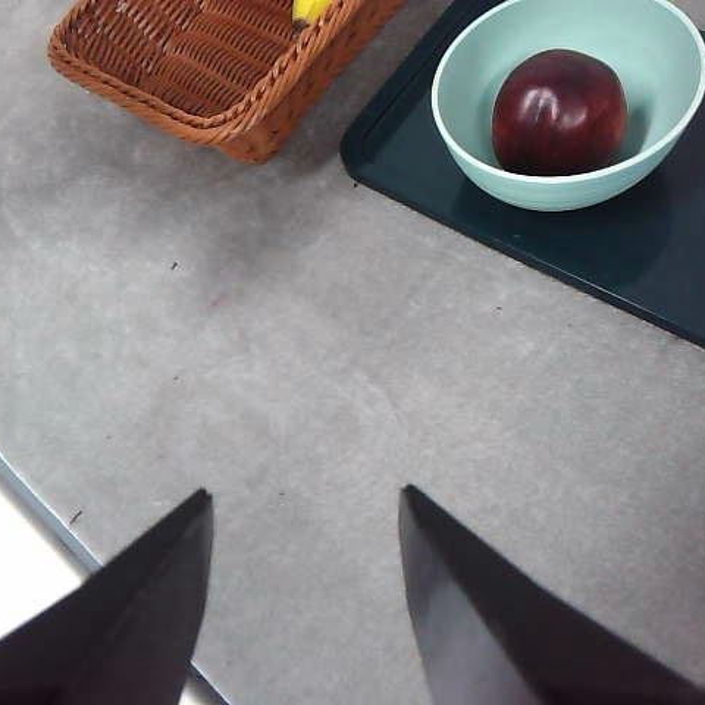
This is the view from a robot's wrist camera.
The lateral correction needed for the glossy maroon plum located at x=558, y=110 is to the right.
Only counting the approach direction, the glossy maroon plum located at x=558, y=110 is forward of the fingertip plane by 219 millimetres.
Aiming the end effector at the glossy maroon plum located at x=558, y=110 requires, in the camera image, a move up.
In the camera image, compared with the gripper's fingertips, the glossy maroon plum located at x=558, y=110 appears higher.
